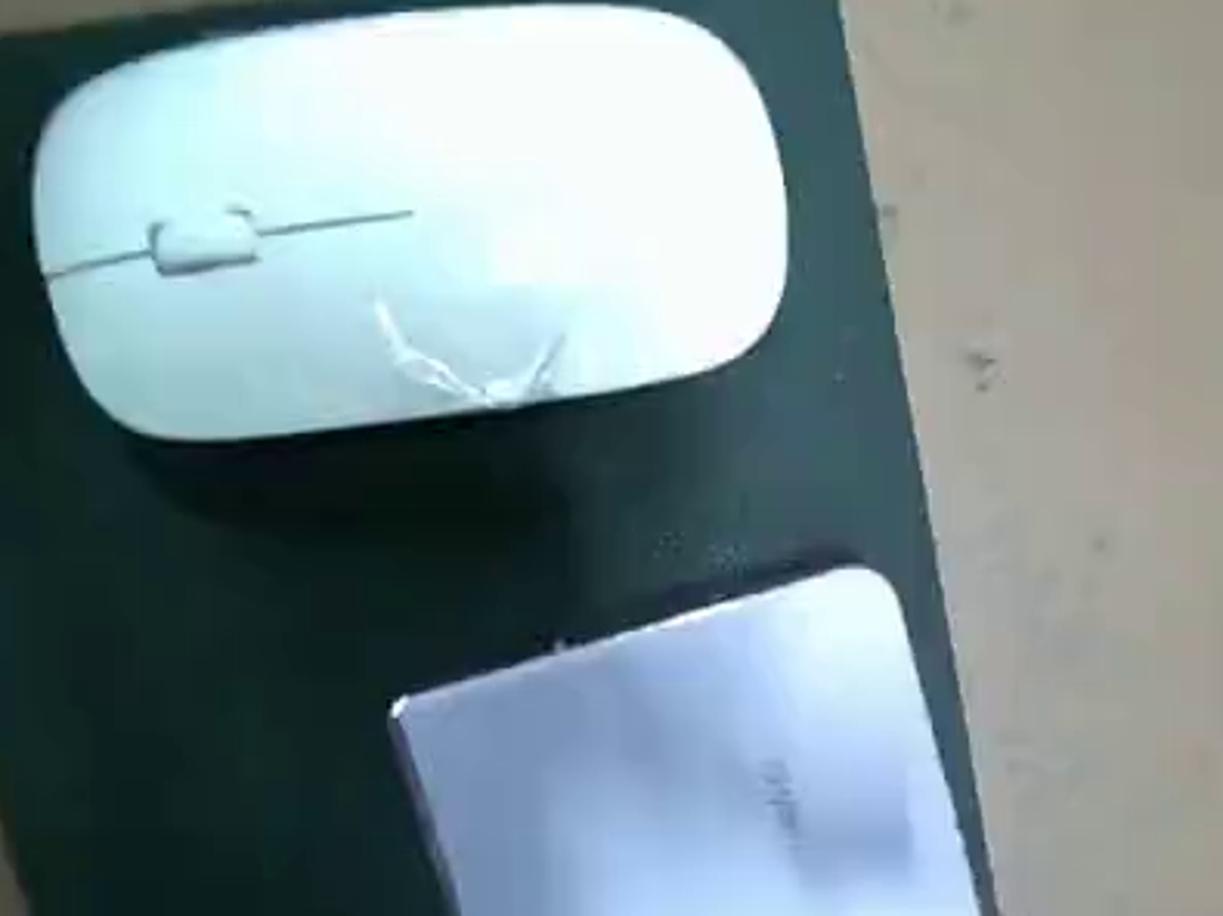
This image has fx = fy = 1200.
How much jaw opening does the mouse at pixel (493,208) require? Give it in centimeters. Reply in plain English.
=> The width across the mouse at pixel (493,208) works out to 5.7 cm.
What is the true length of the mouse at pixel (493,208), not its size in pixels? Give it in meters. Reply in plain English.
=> In real life, the mouse at pixel (493,208) is about 0.110 m long.
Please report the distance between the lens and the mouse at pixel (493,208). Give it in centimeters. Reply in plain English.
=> The camera sees the mouse at pixel (493,208) at a depth of 17.3 cm.
